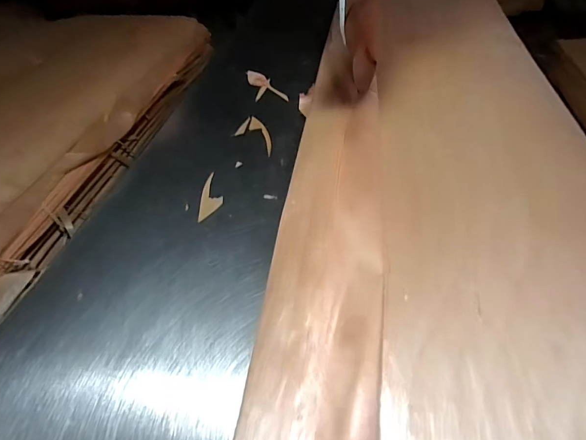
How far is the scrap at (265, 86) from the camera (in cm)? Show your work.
Endpoints: (253, 71), (287, 101)
True size ~ 16.1 cm
Size in pixels = sqrt((287 - 253)**2 + (101 - 71)**2) = 45 px
Focal length ~ 380 px
Distance = focal length * true size / size in pixels = 380 * 16.1 / 45 = 136.0 cm
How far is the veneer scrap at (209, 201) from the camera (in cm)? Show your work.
Endpoints: (212, 172), (205, 219)
True size ~ 11.7 cm
Size in pixels = sqrt((212 - 205)**2 + (219 - 172)**2) = 48 px
Distance = focal length * true size / size in pixels = 380 * 11.7 / 48 = 92.6 cm
